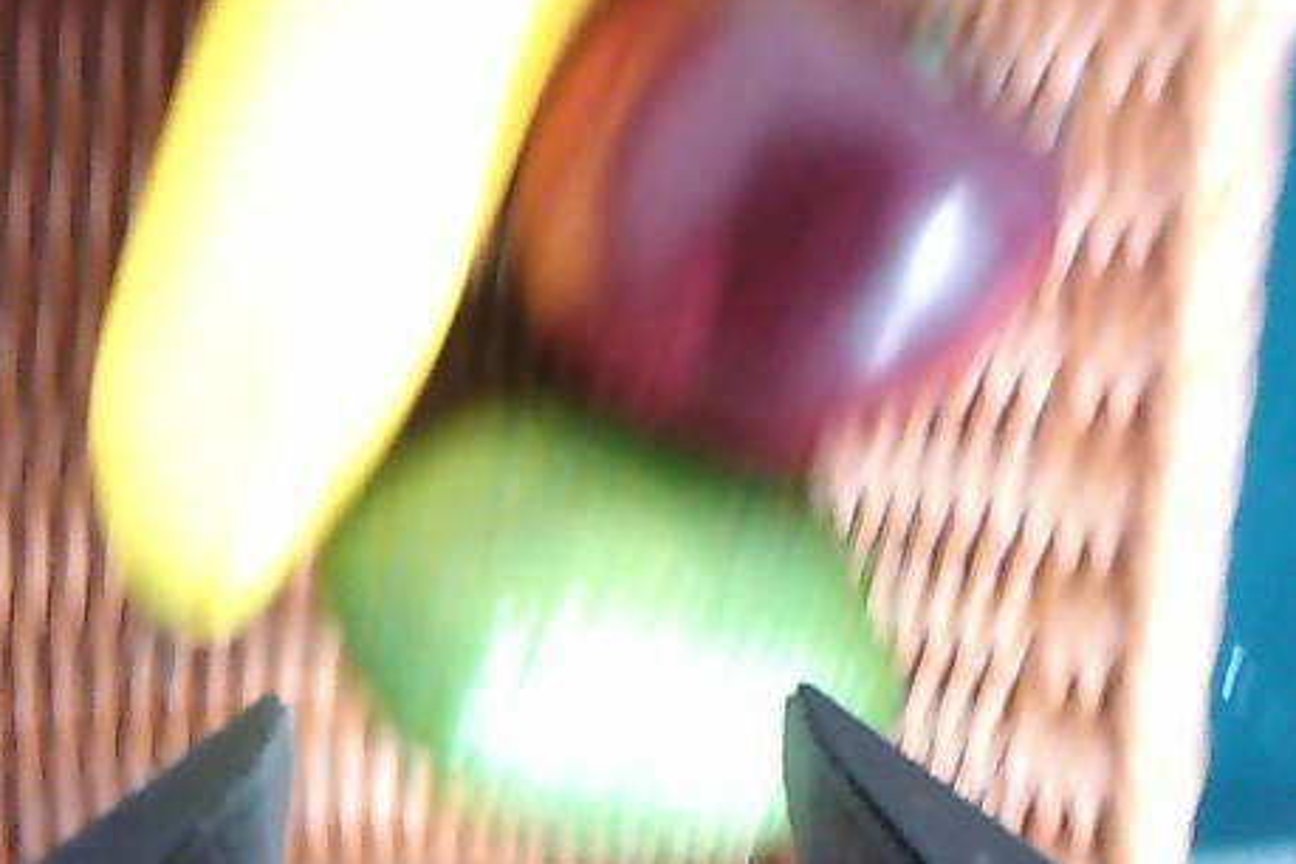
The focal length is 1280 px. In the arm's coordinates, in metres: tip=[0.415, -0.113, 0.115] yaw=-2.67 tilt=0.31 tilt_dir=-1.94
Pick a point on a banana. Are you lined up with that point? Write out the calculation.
Banana: pixel (348, 108)
Where the gripper would land: (479, 614)
Error right in the picture ≈ -0.015 m
Error up in the picture ≈ 0.060 m
Picture right, in the arm's axes = (cos(yaw), sin(yaw)) = (cos(-2.67), sin(-2.67)) = (-0.891, -0.454)
Picture up, in the arm's axes = (-sin(yaw), cos(yaw)) = (0.454, -0.891)
Move = error right × picture right + error up × picture up = -0.015 × (-0.891, -0.454) + 0.060 × (0.454, -0.891) = (0.041, -0.047) m
New position = tip + move = (0.415, -0.113) + (0.041, -0.047) = (0.456, -0.160) m
Length of the move = √(0.041² + (-0.047)²) = 0.062 m
Lined up (within 0.02 m)? 0.062 ≥ 0.02, so no
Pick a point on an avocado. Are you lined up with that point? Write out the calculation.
Avocado: pixel (608, 633)
Where the gripper would land: (479, 614)
Error right in the picture ≈ 0.017 m
Error up in the picture ≈ -0.003 m
Picture right, in the arm's axes = (cos(yaw), sin(yaw)) = (cos(-2.67), sin(-2.67)) = (-0.891, -0.454)
Picture up, in the arm's axes = (-sin(yaw), cos(yaw)) = (0.454, -0.891)
Move = error right × picture right + error up × picture up = 0.017 × (-0.891, -0.454) + (-0.003) × (0.454, -0.891) = (-0.017, -0.005) m
New position = tip + move = (0.415, -0.113) + (-0.017, -0.005) = (0.398, -0.118) m
Length of the move = √((-0.017)² + (-0.005)²) = 0.018 m
Lined up (within 0.02 m)? 0.018 < 0.02, so yes
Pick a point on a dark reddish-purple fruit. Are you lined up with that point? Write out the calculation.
Dark reddish-purple fruit: pixel (803, 207)
Where the gripper would land: (479, 614)
Error right in the picture ≈ 0.034 m
Error up in the picture ≈ 0.050 m
Picture right, in the arm's axes = (cos(yaw), sin(yaw)) = (cos(-2.67), sin(-2.67)) = (-0.891, -0.454)
Picture up, in the arm's axes = (-sin(yaw), cos(yaw)) = (0.454, -0.891)
Move = error right × picture right + error up × picture up = 0.034 × (-0.891, -0.454) + 0.050 × (0.454, -0.891) = (-0.008, -0.060) m
New position = tip + move = (0.415, -0.113) + (-0.008, -0.060) = (0.407, -0.173) m
Length of the move = √((-0.008)² + (-0.060)²) = 0.061 m
Lined up (within 0.02 m)? 0.061 ≥ 0.02, so no
